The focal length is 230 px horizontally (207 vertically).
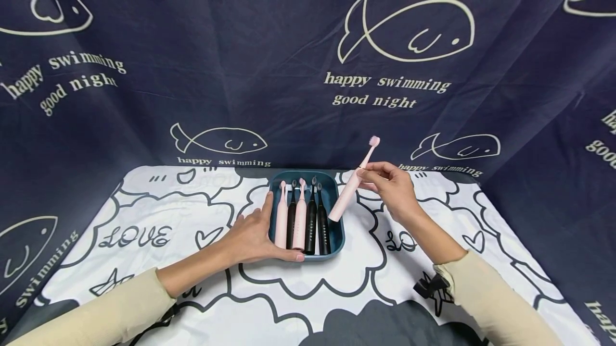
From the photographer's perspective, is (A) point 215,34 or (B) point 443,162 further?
(B) point 443,162

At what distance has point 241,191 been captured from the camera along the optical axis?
60.1 cm

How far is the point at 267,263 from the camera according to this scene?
0.475 m

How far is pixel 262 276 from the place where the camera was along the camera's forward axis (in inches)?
17.74

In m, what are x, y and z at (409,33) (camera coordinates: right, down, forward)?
(0.185, -0.268, 0.391)

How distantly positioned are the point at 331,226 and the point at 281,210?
12.1cm

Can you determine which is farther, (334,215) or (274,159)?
(274,159)

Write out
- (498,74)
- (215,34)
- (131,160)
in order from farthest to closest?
(131,160) > (498,74) > (215,34)

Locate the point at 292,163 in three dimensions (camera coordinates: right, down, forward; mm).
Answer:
(-31, -30, 655)

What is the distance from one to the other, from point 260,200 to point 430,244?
388mm

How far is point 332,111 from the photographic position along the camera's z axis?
51.1cm

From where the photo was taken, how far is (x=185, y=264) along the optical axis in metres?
0.361

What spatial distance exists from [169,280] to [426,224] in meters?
0.412

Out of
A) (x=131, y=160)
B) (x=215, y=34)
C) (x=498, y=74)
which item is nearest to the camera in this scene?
(x=215, y=34)

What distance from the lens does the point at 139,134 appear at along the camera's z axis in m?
0.563

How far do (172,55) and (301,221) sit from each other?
0.422m

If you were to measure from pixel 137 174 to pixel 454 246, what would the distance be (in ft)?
2.482

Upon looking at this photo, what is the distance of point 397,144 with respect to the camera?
605mm

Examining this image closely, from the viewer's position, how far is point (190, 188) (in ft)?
1.974

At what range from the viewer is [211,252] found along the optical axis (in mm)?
383

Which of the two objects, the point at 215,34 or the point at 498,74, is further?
the point at 498,74

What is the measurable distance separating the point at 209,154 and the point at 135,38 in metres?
0.310

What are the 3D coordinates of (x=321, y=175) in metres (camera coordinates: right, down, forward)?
(0.049, 0.009, 0.589)
